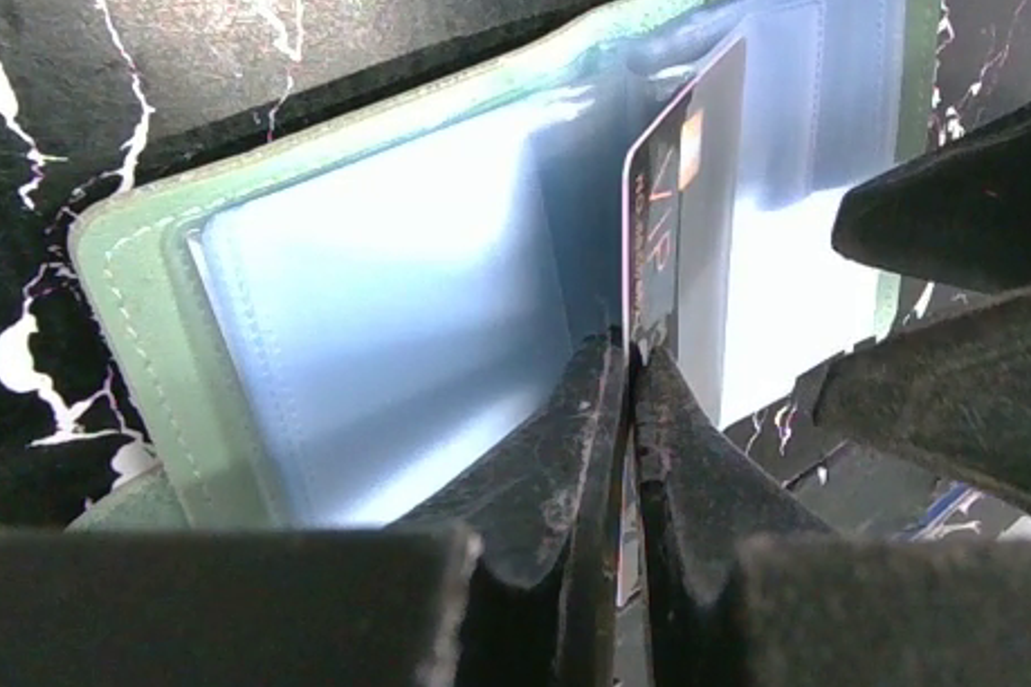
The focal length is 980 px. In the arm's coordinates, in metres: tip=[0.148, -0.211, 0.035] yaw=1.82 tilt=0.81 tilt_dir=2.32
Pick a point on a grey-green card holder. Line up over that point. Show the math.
Grey-green card holder: pixel (147, 286)
Going straight down, the gripper lands at: (571, 318)
Gap right in the picture ≈ -0.058 m
Gap up in the picture ≈ 0.029 m
Picture right, in the arm's axes = (cos(yaw), sin(yaw)) = (cos(1.82), sin(1.82)) = (-0.247, 0.969)
Picture up, in the arm's axes = (-sin(yaw), cos(yaw)) = (-0.969, -0.247)
Move = gap right × picture right + gap up × picture up = -0.058 × (-0.247, 0.969) + 0.029 × (-0.969, -0.247) = (-0.014, -0.063) m
Target = tip + move = (0.148, -0.211) + (-0.014, -0.063) = (0.134, -0.274) m
Length of the move = √((-0.014)² + (-0.063)²) = 0.065 m
Lined up before moving (within 0.02 m)? 0.065 ≥ 0.02, so no
